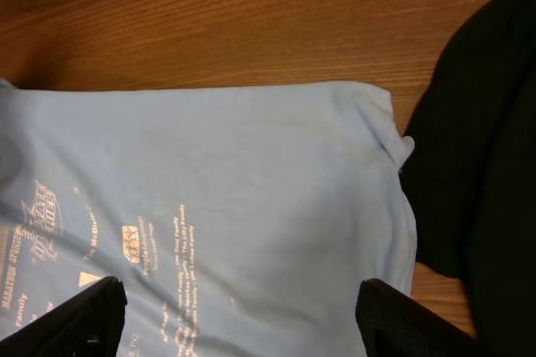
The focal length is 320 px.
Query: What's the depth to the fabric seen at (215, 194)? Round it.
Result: Approximately 36 cm
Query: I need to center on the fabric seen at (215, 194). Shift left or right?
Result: Left
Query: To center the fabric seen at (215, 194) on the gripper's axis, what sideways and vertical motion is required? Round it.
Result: Left: 3 cm, down: 9 cm
